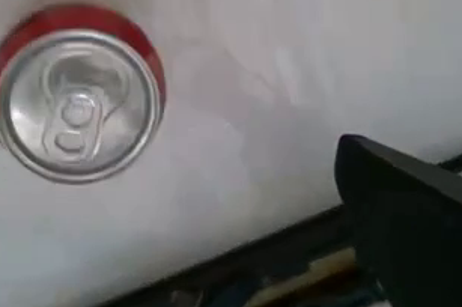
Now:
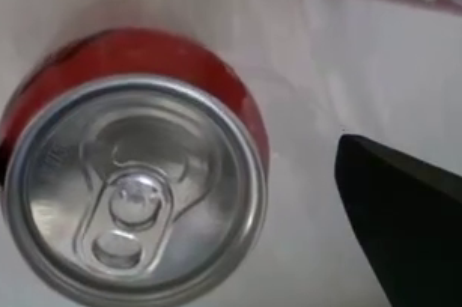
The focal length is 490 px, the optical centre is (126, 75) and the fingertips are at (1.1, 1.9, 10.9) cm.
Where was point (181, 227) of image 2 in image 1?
[108, 126]
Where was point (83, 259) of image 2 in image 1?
[49, 152]
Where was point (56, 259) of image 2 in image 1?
[31, 154]
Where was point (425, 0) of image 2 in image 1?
out of view
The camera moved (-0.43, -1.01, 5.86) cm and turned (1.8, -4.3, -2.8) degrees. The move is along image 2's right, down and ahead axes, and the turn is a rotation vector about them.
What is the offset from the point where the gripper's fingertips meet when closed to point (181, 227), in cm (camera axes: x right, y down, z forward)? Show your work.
Same point in image 1: (108, 126)
Lens distortion: small
Corrected for the turn = (108, 126) rotated by (-1.8, 4.3, 2.8) degrees = (142, 142)
Disparity in y = 142 - 227 = -85 px
Pixels from centre = 142 - 75 = 67 px
Depth = (focal length × move down - pixels from centre × move ahead) / disparity = (490 × (-1.01) - 67 × 5.86) / (-85) = (-494.9 - 392.62) / (-85) = -887.52 / (-85) = 10.4 cm
Right of the camera = (x - centre x) × depth / focal length = (181 - 126) × 10.4 / 490 = 1.2 cm
Down from the camera = (y - centre y) × depth / focal length = (227 - 75) × 10.4 / 490 = 3.2 cm
From the fingertips = (right, down, depth) - fingertips = (1.2, 3.2, 10.4) - (1.1, 1.9, 10.9) = (0.1, 1.3, -0.5) cm
Between the fingers? maybe
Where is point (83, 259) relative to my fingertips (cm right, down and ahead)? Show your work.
Same point in image 1: (49, 152)
Lens distortion: small
Corrected for the turn = (49, 152) rotated by (-1.8, 4.3, 2.8) degrees = (82, 164)
Disparity in y = 164 - 259 = -95 px
Pixels from centre = 164 - 75 = 89 px
Depth = (focal length × move down - pixels from centre × move ahead) / disparity = (490 × (-1.01) - 89 × 5.86) / (-95) = (-494.9 - 521.54) / (-95) = -1016.44 / (-95) = 10.7 cm
Right of the camera = (x - centre x) × depth / focal length = (83 - 126) × 10.7 / 490 = -0.9 cm
Down from the camera = (y - centre y) × depth / focal length = (259 - 75) × 10.7 / 490 = 4.0 cm
From the fingertips = (right, down, depth) - fingertips = (-0.9, 4.0, 10.7) - (1.1, 1.9, 10.9) = (-2.0, 2.1, -0.2) cm
Between the fingers? no
